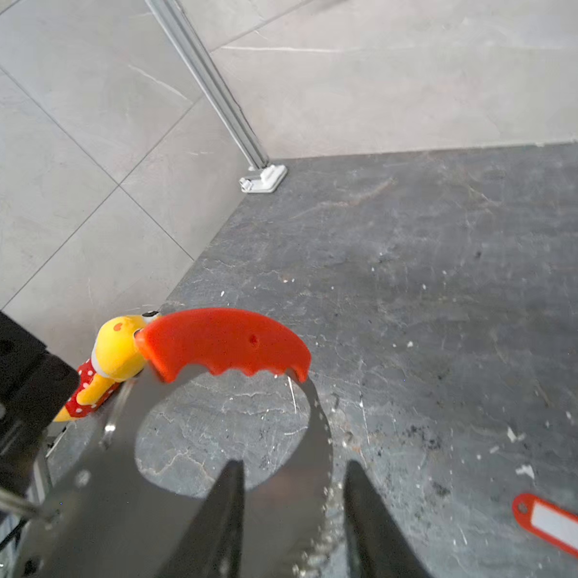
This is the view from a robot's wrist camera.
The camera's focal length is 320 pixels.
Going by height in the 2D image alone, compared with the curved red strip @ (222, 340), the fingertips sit lower.
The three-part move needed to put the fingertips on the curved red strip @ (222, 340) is 1 inch to the left, 0 inches up and 2 inches forward.
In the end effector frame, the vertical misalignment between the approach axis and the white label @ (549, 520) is 6 inches down.
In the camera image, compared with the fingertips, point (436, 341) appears higher.
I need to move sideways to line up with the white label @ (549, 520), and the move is 7 inches to the right.
